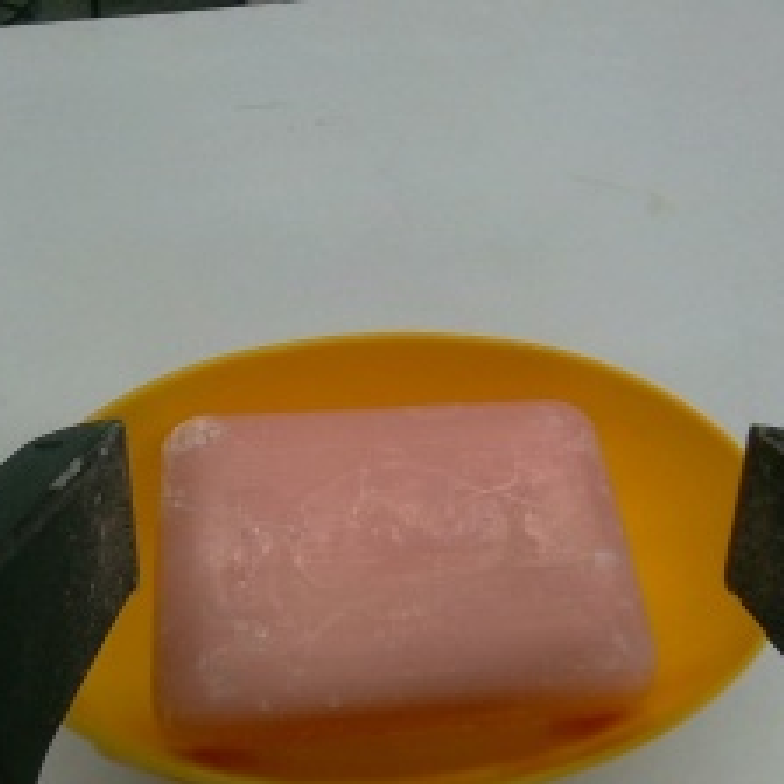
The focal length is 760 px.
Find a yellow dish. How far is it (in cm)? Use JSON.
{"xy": [673, 456], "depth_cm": 13.7}
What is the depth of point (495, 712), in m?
0.11
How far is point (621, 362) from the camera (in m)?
0.21
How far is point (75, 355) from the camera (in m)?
0.20
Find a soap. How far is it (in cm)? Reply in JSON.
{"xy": [400, 589], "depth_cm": 11.5}
